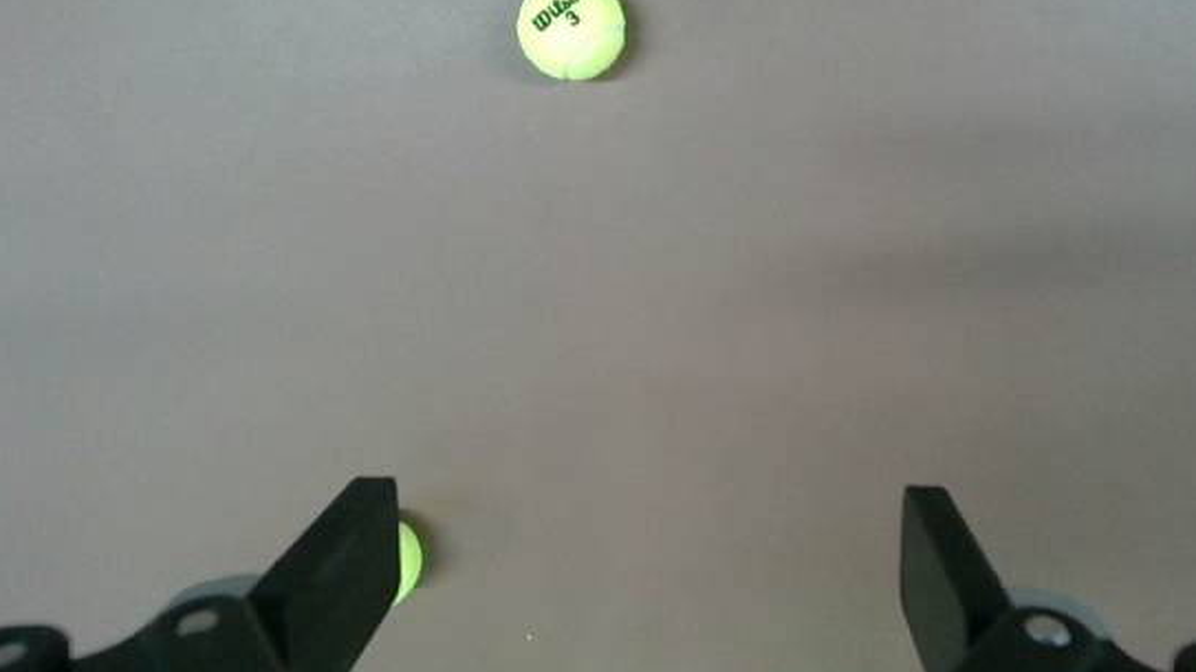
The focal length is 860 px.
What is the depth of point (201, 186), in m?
0.611
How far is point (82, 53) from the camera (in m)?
0.594
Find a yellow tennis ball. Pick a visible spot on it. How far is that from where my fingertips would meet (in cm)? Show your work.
Where the fingertips would meet: pixel (651, 532), depth: about 16.4 cm
Yellow tennis ball: pixel (569, 18), depth: about 53.4 cm
Forward = object depth - fingertip depth = 53.4 - 16.4 = 37.0 cm
Right of the fingertips: about -7.5 cm
Down from the fingertips: about -18.2 cm
Distance = sqrt(forward^2 + right^2 + down^2) = sqrt(37.0^2 + (-7.5)^2 + (-18.2)^2) = 41.9 cm
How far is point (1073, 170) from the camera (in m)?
0.601
